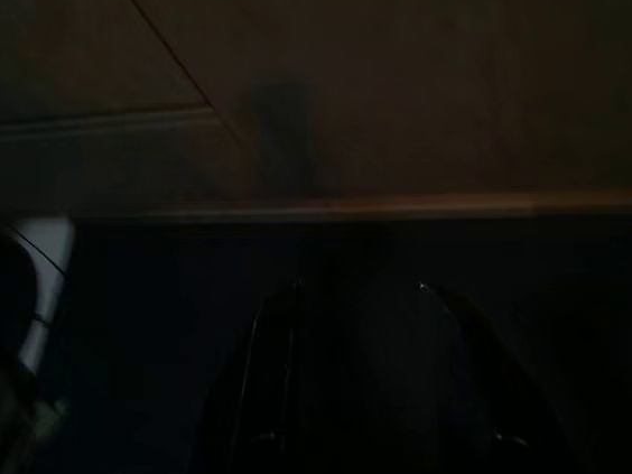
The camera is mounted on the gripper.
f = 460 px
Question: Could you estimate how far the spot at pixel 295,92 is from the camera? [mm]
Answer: About 432 millimetres

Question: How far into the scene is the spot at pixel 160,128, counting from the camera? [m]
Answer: About 0.514 metres

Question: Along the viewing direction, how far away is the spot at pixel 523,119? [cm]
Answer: About 44.8 centimetres

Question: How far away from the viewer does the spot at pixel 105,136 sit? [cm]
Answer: About 54.0 centimetres

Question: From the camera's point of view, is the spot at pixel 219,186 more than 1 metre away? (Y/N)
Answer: N

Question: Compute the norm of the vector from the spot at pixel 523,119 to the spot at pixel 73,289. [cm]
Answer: About 80.7 centimetres

